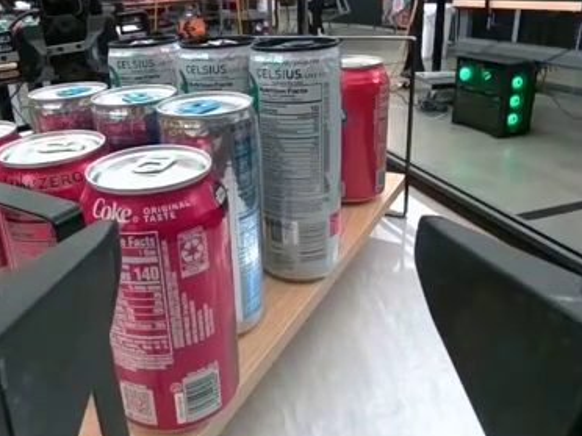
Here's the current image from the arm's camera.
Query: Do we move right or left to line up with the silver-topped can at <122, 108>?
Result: Left
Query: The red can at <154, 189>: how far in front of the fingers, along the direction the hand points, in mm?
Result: Around 90 mm
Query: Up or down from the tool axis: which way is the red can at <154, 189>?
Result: Down
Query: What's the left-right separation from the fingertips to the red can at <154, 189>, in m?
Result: Left: 0.037 m
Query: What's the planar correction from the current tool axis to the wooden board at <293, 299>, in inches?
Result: Right: 1.4 in, down: 5.6 in
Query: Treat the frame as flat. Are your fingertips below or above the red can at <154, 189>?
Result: Below
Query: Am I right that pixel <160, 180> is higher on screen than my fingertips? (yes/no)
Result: Yes
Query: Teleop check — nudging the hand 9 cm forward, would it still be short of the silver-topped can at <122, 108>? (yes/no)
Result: Yes
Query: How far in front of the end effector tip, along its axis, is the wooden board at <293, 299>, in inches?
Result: Around 7.2 in
